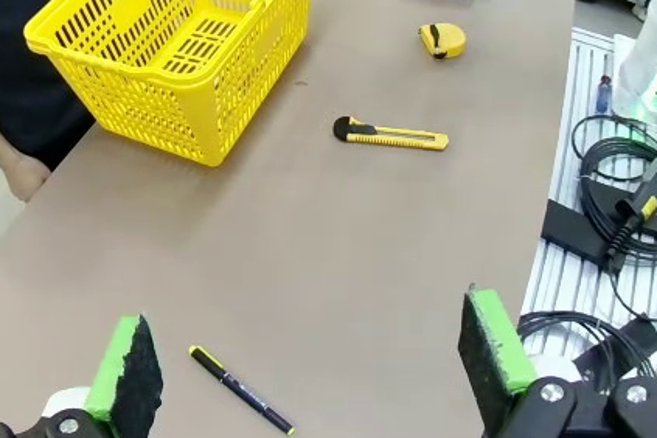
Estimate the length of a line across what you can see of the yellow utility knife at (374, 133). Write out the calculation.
Real size ≈ 14.2 cm
Edges: (334, 126), (446, 147)
Apparent size = √((446 − 334)² + (147 − 126)²) = 114 px
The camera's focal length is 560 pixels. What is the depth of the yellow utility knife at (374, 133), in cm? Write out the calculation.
Depth = focal length × real size ÷ apparent size = 560 × 14.2 ÷ 114 = 69.8 cm
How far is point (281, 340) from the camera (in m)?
0.54
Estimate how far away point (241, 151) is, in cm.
70.8
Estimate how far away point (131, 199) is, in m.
0.68
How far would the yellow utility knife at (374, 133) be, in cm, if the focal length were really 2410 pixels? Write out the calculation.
Depth = focal length × real size ÷ apparent size = 2410 × 14.2 ÷ 114 = 300.2 cm
